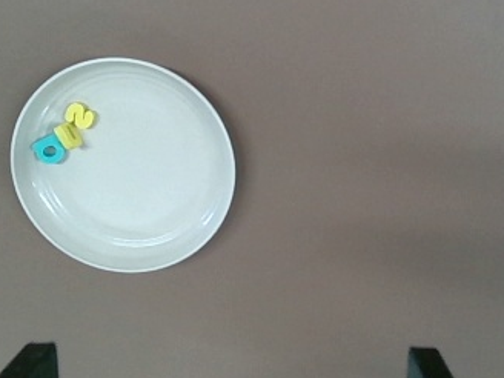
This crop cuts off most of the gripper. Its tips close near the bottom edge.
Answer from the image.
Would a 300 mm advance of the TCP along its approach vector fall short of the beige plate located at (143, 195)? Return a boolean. True
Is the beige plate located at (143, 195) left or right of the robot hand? Left
